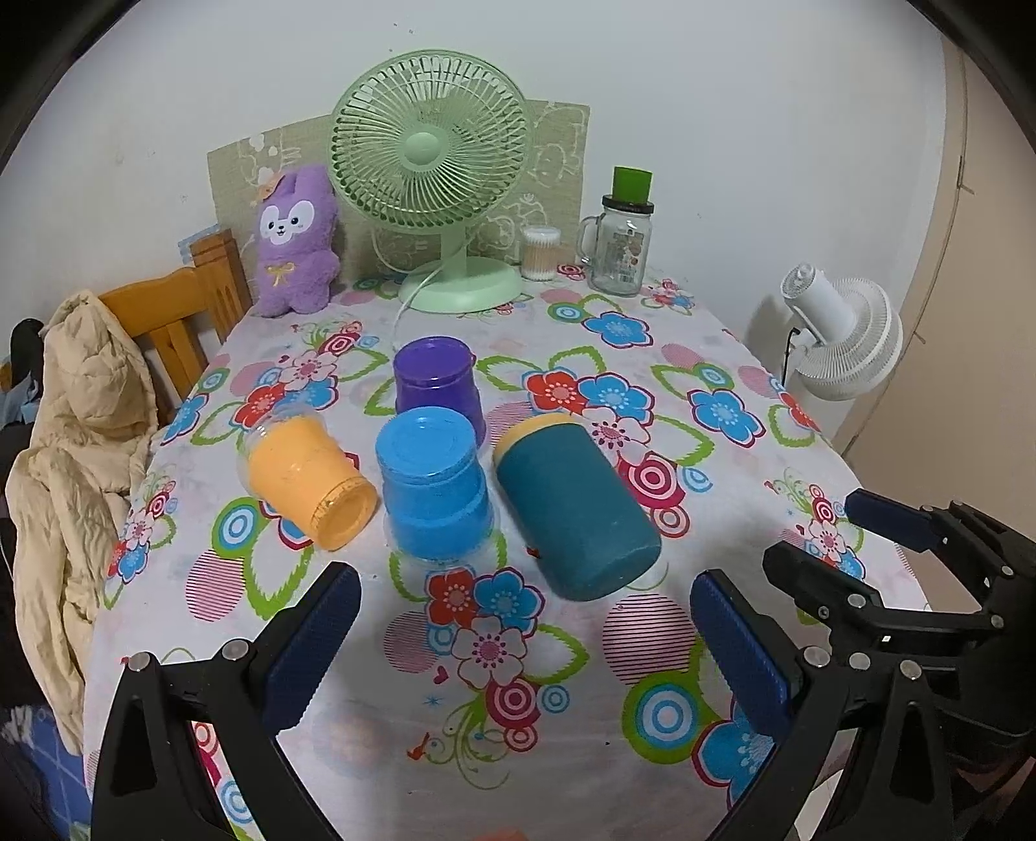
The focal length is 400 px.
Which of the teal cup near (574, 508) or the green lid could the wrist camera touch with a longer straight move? the green lid
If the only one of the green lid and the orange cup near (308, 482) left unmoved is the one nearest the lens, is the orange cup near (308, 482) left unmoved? yes
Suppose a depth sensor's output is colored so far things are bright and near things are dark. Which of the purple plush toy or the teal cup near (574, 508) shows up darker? the teal cup
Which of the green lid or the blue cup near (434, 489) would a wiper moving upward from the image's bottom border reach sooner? the blue cup
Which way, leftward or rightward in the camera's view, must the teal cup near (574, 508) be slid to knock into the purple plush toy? leftward
